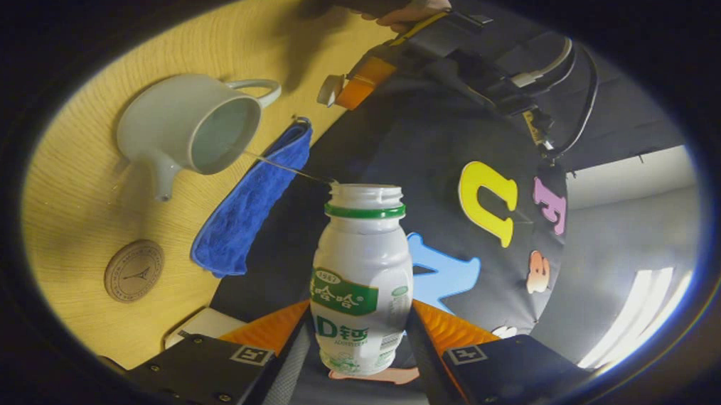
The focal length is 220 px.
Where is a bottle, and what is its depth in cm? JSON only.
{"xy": [362, 281], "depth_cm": 9.8}
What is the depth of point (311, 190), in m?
0.507
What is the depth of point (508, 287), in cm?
56.2
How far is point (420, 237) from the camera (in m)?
0.536
